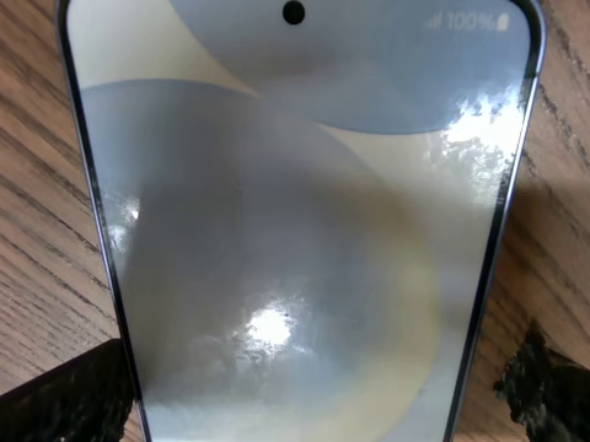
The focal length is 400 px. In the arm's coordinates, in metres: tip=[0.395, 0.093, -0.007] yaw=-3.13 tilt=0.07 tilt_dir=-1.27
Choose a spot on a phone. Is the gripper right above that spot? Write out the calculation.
Phone: at (294, 221)
Where the gripper would land: (328, 362)
Gap right in the picture ≈ -0.007 m
Gap up in the picture ≈ 0.040 m
Picture right, in the arm's axes = (cos(yaw), sin(yaw)) = (cos(-3.13), sin(-3.13)) = (-1.000, -0.012)
Picture up, in the arm's axes = (-sin(yaw), cos(yaw)) = (0.012, -1.000)
Move = gap right * picture right + gap up * picture up = -0.007 * (-1.000, -0.012) + 0.040 * (0.012, -1.000) = (0.007, -0.040) m
Target = tip + move = (0.395, 0.093) + (0.007, -0.040) = (0.402, 0.053) m
Distance to move = sqrt(0.007^2 + (-0.040)^2) = 0.041 m
Lined up (within 0.02 m)? 0.041 >= 0.02, so no
